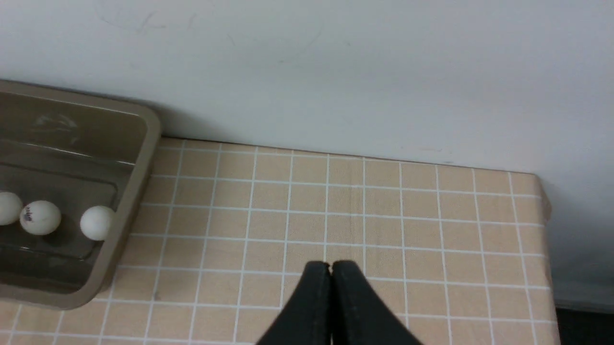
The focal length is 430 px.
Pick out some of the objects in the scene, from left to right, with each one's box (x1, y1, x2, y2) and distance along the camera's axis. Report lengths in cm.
- white ball: [0, 192, 23, 226]; 49.4 cm
- brown tray: [0, 81, 161, 309]; 55.8 cm
- white ball: [20, 200, 61, 235]; 49.0 cm
- white ball: [80, 206, 115, 241]; 48.1 cm

